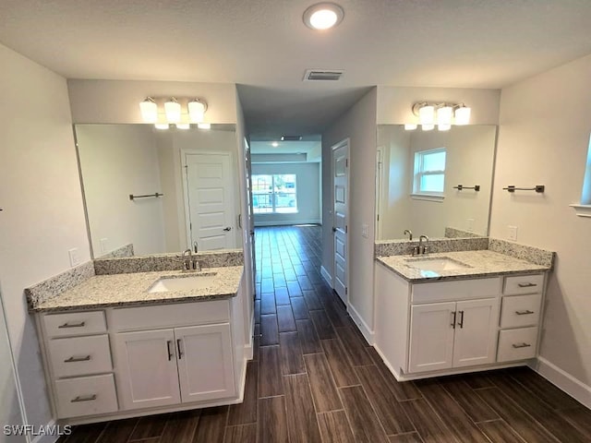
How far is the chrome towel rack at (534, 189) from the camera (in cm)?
223.3
